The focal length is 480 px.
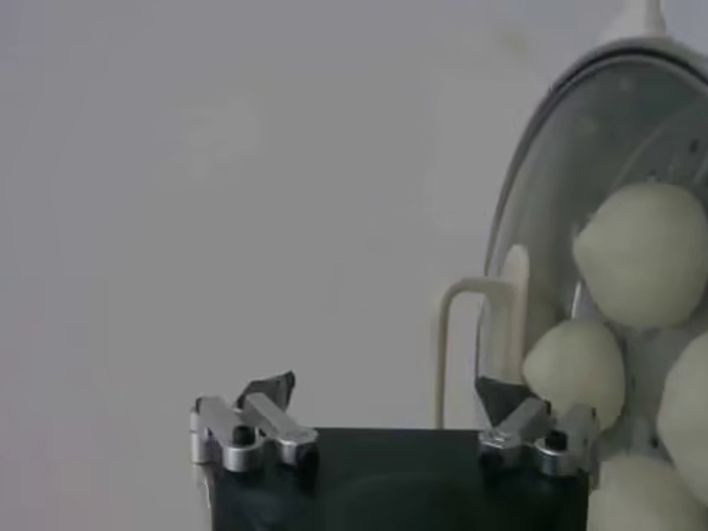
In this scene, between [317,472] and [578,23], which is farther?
[578,23]

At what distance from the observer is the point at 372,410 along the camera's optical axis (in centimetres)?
57.7

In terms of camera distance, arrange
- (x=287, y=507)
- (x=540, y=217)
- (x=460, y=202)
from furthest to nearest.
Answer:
(x=460, y=202)
(x=540, y=217)
(x=287, y=507)

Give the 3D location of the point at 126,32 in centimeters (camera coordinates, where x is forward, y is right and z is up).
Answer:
(57.2, -27.2, 27.8)

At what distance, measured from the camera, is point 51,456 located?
58.1 centimetres

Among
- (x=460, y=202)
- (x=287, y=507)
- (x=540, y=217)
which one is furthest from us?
(x=460, y=202)

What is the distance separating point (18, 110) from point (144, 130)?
152 millimetres

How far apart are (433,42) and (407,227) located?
22.6 cm

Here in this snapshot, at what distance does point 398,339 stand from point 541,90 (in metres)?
0.35

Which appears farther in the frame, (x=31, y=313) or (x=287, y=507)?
(x=31, y=313)

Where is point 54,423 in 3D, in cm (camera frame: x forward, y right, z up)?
(58.1, -36.4, -19.1)

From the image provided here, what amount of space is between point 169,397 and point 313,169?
0.33 metres

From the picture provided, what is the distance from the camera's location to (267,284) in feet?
1.87

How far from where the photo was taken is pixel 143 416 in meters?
0.58

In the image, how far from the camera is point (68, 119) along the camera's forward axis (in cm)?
57.1

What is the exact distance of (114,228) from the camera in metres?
0.57

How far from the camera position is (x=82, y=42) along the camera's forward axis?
0.57m

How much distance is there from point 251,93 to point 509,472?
52.9 cm

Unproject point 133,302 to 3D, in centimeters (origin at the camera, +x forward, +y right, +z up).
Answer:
(57.3, -26.3, -4.4)

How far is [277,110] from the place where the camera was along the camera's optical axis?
56.7 cm

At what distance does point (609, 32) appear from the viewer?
0.57 metres

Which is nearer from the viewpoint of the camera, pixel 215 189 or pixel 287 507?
pixel 287 507

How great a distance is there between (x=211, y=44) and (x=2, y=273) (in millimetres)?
371
